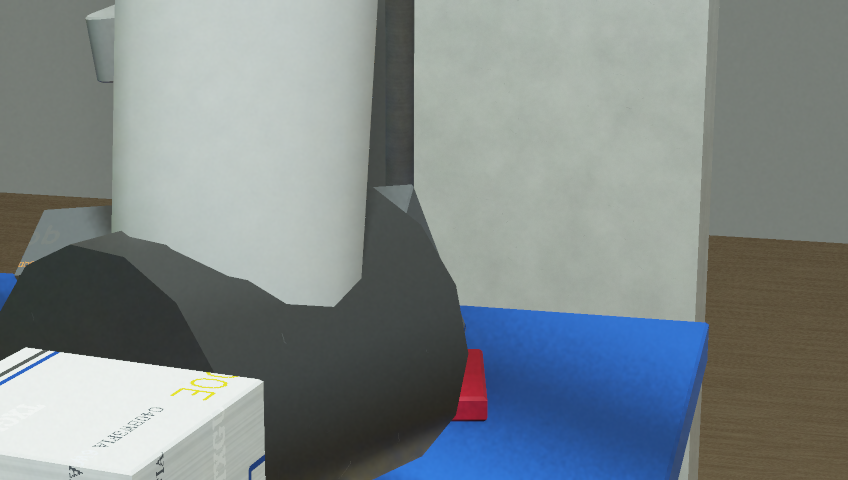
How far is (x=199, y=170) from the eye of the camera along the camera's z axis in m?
0.541

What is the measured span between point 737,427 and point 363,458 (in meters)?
3.135

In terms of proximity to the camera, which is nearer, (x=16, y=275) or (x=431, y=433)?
(x=431, y=433)

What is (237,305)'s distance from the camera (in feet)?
1.781

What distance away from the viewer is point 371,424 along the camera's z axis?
0.581 m

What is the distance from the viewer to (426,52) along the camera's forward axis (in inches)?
79.13

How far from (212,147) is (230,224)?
2.4 cm

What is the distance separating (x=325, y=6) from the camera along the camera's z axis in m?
0.534

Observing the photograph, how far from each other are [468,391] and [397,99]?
0.169m

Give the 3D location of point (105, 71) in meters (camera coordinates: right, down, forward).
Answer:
(-0.125, -0.066, 0.727)

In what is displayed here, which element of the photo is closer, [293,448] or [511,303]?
[293,448]

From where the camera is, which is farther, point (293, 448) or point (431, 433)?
point (431, 433)

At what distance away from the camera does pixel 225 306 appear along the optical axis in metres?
0.539

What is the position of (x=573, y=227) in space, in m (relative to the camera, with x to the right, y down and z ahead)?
(0.163, -0.014, 2.024)

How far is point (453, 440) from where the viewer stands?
3.327 ft

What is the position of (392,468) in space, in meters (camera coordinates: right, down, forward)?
(-0.011, 0.076, 0.620)

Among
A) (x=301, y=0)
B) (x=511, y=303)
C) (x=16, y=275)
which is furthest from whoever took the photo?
(x=511, y=303)

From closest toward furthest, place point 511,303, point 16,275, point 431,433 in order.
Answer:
point 431,433
point 16,275
point 511,303

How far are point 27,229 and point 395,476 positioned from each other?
425.3 centimetres

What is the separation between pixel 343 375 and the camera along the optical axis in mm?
565

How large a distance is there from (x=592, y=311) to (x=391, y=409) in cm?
147.0

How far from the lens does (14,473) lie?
43.1 cm

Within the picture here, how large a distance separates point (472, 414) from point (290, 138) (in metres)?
0.520
